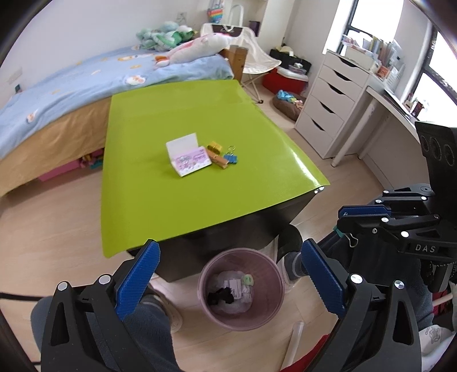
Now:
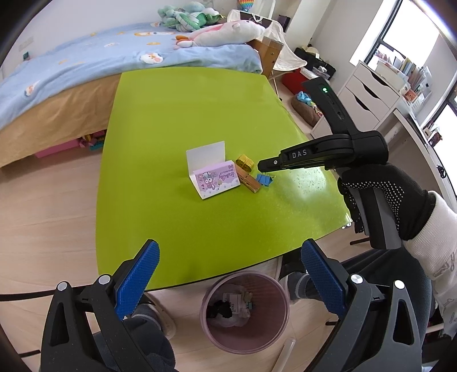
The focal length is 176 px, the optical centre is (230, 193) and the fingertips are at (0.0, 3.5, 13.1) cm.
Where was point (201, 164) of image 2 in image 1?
[178, 152]
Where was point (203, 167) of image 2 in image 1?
[180, 154]
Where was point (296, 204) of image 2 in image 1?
[262, 175]
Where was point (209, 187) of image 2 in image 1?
[186, 166]
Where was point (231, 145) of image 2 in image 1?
[204, 137]
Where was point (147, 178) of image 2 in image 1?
[139, 169]
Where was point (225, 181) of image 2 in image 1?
[199, 161]
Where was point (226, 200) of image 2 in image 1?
[200, 175]
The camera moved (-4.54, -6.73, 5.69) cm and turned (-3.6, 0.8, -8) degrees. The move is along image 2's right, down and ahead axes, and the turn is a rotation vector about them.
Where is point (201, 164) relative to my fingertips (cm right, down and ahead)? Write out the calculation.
Same point in image 1: (178, 152)
Lens distortion: too large to triangulate
Depth by eye: about 24.7 cm
Right of the camera = (x - centre x) * depth / focal length = (201 - 230) * 24.7 / 176 = -4.1 cm
Down from the camera = (y - centre y) * depth / focal length = (164 - 193) * 24.7 / 176 = -4.1 cm
From the fingertips = (right, down, depth) - fingertips = (-4.1, -4.1, 24.7) - (0.0, 3.5, 13.1) = (-4.1, -7.6, 11.6) cm
Between the fingers? no
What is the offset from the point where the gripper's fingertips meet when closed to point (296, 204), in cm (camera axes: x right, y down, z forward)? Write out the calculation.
Same point in image 1: (262, 175)
Lens distortion: small
With the camera's turn undone = (262, 175) rotated by (3.6, -0.8, 8) degrees = (263, 168)
Parallax in y = 168 - 204 = -36 px
Pixels from centre = 168 - 193 = -25 px
Depth = (focal length * move down - pixels from centre * move ahead) / parallax = (176 * (-6.73) - (-25) * 5.69) / (-36) = (-1184.48 - (-142.25)) / (-36) = -1042.23 / (-36) = 29.0 cm
Right of the camera: about 11.3 cm
Down from the camera: about 1.9 cm
From the fingertips = (right, down, depth) - fingertips = (11.3, 1.9, 29.0) - (0.0, 3.5, 13.1) = (11.3, -1.6, 15.9) cm
Between the fingers? no
